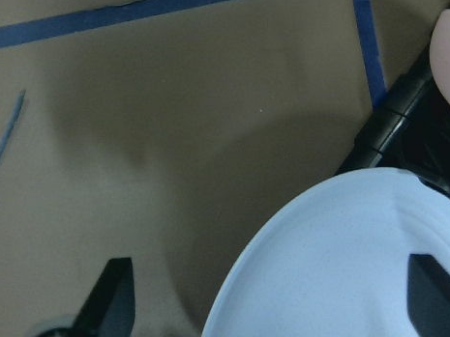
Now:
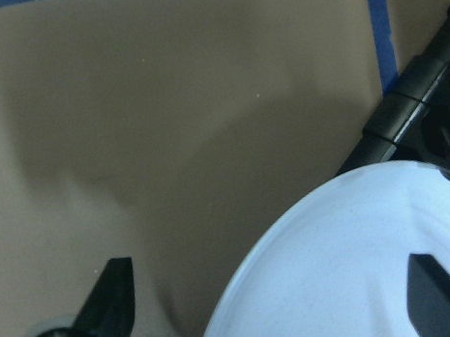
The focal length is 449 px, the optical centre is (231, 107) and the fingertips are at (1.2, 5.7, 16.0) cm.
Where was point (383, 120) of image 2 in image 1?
[372, 131]
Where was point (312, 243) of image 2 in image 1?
[307, 240]
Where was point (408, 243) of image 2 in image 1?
[395, 242]
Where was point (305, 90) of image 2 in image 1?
[303, 105]
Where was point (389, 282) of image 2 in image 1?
[379, 277]
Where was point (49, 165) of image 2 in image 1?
[86, 169]
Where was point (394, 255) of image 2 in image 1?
[382, 252]
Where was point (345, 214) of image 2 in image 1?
[336, 214]
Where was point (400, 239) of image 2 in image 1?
[386, 238]
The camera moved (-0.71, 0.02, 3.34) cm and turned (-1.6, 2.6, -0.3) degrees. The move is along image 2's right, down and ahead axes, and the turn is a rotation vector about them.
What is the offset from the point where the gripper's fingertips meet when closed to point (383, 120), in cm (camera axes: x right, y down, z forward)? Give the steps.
In image 1: (372, 131)
Lens distortion: small
Without the rotation = (372, 131) rotated by (1.6, -2.6, 0.3) degrees = (350, 119)
Parallax in x = 350 − 383 = -33 px
Pixels from centre = 350 − 231 = 119 px
Depth = (focal length × move right − pixels from centre × move ahead) ÷ parallax = (449 × (-0.71) − 119 × 3.34) ÷ (-33) = (-318.79 − 397.46) ÷ (-33) = -716.25 ÷ (-33) = 21.7 cm
Right of the camera = (x − centre x) × depth ÷ focal length = (383 − 231) × 21.7 ÷ 449 = 7.3 cm
Down from the camera = (y − centre y) × depth ÷ focal length = (120 − 107) × 21.7 ÷ 449 = 0.6 cm
Offset = (right, down, depth) − fingertips = (7.3, 0.6, 21.7) − (1.2, 5.7, 16.0) = (6.1, -5.1, 5.7) cm
Between the fingers? no
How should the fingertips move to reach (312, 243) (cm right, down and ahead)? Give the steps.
In image 1: (307, 240)
Lens distortion: small
Without the rotation = (307, 240) rotated by (1.6, -2.6, 0.3) degrees = (285, 226)
Parallax in x = 285 − 312 = -27 px
Pixels from centre = 285 − 231 = 54 px
Depth = (focal length × move right − pixels from centre × move ahead) ÷ parallax = (449 × (-0.71) − 54 × 3.34) ÷ (-27) = (-318.79 − 180.36) ÷ (-27) = -499.15 ÷ (-27) = 18.5 cm
Right of the camera = (x − centre x) × depth ÷ focal length = (312 − 231) × 18.5 ÷ 449 = 3.3 cm
Down from the camera = (y − centre y) × depth ÷ focal length = (243 − 107) × 18.5 ÷ 449 = 5.6 cm
Offset = (right, down, depth) − fingertips = (3.3, 5.6, 18.5) − (1.2, 5.7, 16.0) = (2.1, -0.1, 2.5) cm
Between the fingers? no
